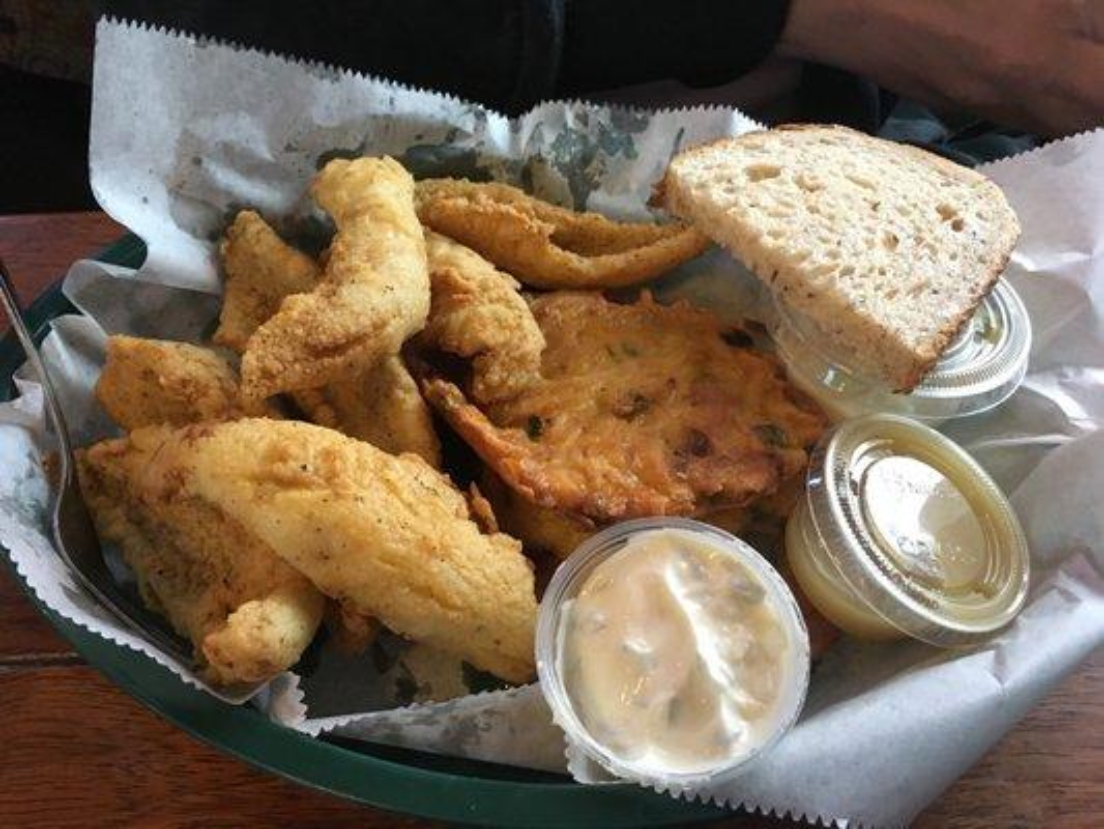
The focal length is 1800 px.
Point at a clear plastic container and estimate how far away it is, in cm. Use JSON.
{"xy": [556, 635], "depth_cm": 44.2}
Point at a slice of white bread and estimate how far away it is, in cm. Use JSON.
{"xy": [852, 237], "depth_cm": 52.0}
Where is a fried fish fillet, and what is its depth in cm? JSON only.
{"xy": [365, 533], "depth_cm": 43.6}
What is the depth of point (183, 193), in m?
0.523
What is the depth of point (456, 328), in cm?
49.2
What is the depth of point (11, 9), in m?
0.670
